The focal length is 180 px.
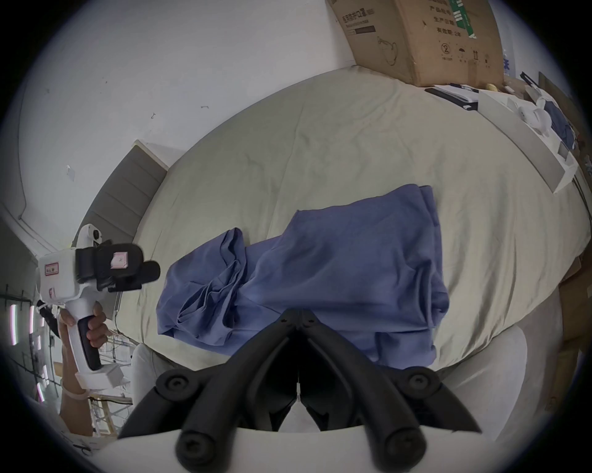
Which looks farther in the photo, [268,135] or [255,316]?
[268,135]

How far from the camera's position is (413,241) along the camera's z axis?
0.15 meters

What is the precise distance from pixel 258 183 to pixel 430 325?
352 mm

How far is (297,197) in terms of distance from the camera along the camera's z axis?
0.893ft

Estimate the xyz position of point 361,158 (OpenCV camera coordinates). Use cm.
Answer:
(10.7, -12.8, 25.6)

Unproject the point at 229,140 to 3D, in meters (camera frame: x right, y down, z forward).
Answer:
(-0.259, -0.375, 0.586)

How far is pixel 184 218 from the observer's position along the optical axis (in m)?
0.43

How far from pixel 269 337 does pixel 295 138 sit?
40.2cm

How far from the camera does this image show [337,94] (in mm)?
431

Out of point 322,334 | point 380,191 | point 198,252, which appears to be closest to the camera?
point 322,334

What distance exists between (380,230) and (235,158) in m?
0.45

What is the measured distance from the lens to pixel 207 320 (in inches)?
8.19

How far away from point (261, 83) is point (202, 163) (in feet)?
2.01

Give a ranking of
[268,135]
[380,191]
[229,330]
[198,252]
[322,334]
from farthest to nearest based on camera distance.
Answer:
1. [268,135]
2. [198,252]
3. [380,191]
4. [229,330]
5. [322,334]

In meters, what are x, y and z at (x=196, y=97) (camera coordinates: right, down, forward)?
(-0.595, -0.838, 0.722)

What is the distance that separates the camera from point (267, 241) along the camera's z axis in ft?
0.79

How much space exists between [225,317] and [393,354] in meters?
0.20

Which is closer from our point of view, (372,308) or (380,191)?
(372,308)

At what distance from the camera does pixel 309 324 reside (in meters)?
0.08

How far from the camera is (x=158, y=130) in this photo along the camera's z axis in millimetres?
822

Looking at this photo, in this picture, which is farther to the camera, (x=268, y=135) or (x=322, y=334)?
(x=268, y=135)

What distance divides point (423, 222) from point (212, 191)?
456 millimetres

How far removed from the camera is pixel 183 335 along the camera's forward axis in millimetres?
232
